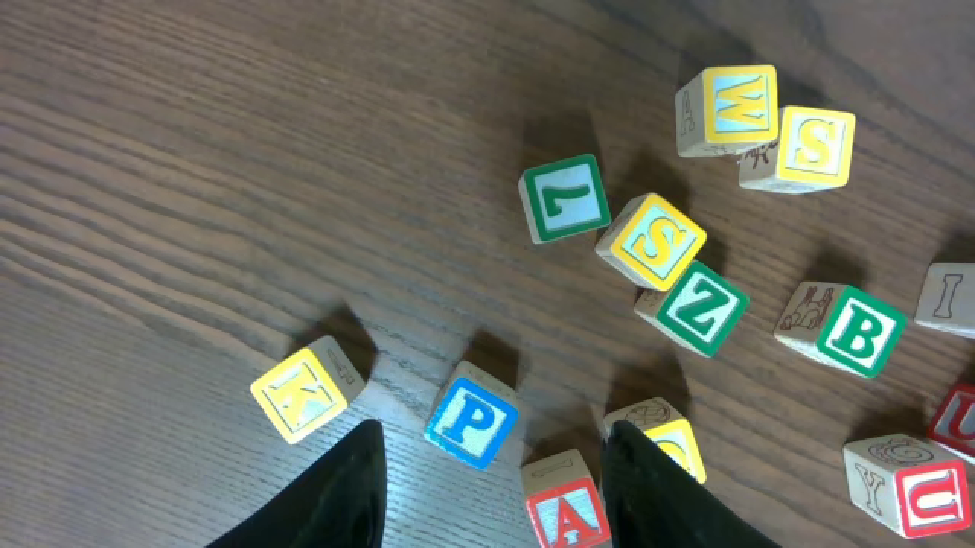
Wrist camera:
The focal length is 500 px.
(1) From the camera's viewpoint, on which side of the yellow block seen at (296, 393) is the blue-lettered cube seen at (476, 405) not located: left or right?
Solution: Left
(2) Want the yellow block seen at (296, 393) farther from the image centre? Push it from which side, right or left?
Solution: Right
